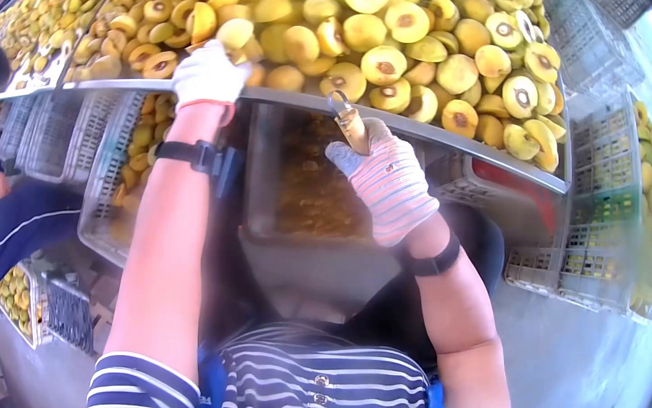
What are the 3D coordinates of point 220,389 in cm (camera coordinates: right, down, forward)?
(-8.4, 16.0, 18.5)

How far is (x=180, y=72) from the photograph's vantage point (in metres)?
0.310

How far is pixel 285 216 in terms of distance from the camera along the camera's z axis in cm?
76.3

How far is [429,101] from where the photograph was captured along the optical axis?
379 mm

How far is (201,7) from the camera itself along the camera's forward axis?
336mm

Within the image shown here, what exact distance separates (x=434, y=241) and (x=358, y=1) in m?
0.352

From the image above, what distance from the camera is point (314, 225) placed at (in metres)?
0.761

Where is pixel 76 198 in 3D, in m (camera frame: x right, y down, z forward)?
(-0.658, -0.017, 0.515)

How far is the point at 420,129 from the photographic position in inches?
14.80

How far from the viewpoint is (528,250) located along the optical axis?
28.40 inches

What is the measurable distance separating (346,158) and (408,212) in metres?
0.087

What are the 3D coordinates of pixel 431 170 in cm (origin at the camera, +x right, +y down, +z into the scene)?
(33.7, -10.3, 82.8)

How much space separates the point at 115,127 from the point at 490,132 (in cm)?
88.8

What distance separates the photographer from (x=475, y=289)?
28.0 centimetres

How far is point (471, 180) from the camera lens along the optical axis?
22.90 inches
